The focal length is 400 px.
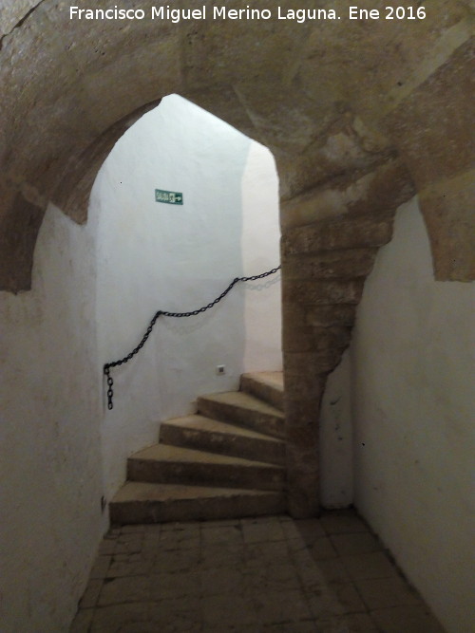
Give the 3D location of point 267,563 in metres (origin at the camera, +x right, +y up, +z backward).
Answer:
(0.15, -1.23, -1.98)

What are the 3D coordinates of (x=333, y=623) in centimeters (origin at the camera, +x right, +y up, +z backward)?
(39, -124, -160)

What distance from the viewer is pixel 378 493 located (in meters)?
2.07

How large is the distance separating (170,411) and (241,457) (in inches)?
30.1

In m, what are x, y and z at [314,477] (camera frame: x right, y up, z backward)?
(0.46, -0.96, -2.35)

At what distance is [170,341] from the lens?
125 inches

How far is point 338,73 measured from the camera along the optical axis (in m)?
1.21

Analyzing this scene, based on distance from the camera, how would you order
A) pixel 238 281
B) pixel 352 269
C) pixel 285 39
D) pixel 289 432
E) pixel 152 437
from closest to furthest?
pixel 285 39 → pixel 352 269 → pixel 289 432 → pixel 152 437 → pixel 238 281

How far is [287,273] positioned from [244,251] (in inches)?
54.4

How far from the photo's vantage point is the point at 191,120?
133 inches

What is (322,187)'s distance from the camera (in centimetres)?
186

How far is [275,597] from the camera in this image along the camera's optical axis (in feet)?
5.77

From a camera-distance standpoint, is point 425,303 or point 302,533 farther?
point 302,533

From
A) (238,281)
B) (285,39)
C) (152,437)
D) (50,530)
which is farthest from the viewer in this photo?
(238,281)

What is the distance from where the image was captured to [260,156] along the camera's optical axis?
360 centimetres

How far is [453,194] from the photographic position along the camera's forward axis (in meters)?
1.19

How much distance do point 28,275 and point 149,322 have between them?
1666mm

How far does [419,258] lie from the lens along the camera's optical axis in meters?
1.55

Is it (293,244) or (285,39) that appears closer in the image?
(285,39)

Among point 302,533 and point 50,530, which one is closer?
point 50,530

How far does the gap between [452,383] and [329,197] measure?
97 centimetres

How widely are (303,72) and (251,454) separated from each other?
2146 millimetres

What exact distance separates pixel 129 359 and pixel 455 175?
2118mm
